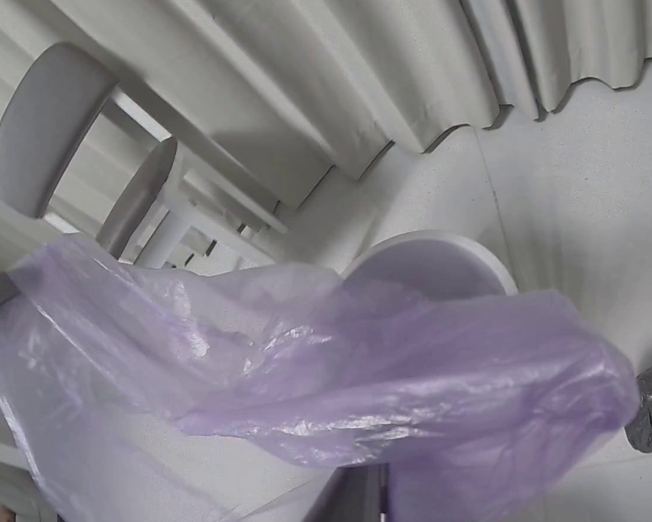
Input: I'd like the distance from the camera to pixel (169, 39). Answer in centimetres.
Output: Depth: 58.6 cm.
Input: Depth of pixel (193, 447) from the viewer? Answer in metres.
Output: Somewhere near 0.777 m.
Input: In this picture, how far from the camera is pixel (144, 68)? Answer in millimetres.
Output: About 599 mm from the camera.
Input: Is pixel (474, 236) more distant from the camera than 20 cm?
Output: yes
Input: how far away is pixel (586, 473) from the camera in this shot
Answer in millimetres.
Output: I'd estimate 244 mm.
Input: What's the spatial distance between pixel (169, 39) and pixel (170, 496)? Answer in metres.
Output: Close to 1.217 m.
